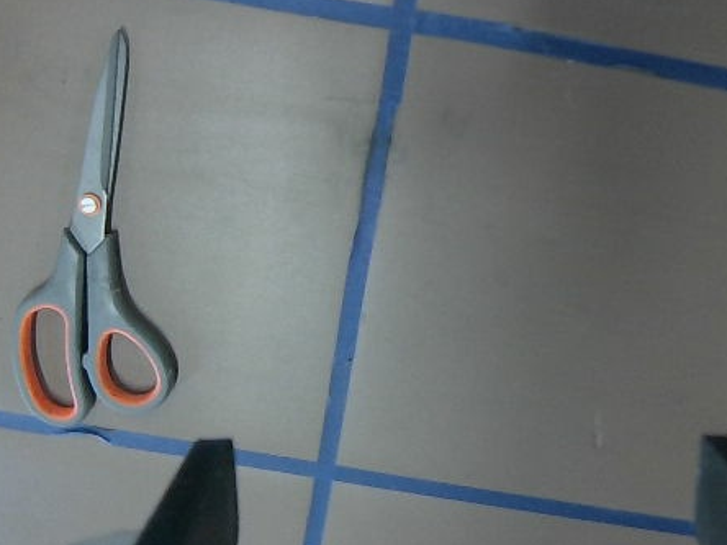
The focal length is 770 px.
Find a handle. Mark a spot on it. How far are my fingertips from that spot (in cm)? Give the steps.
Where the fingertips would meet: at (465, 423), depth ≈ 15.9 cm
Handle: at (112, 313), depth ≈ 42.2 cm
Forward = object depth - fingertip depth = 42.2 - 15.9 = 26.3 cm
Right of the fingertips ≈ -17.6 cm
Down from the fingertips ≈ 0.3 cm
Straight-line distance = √(forward² + right² + down²) = √(26.3² + (-17.6)² + 0.3²) = 31.6 cm
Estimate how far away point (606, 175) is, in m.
0.397
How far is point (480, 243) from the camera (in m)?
0.411
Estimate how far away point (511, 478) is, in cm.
46.1
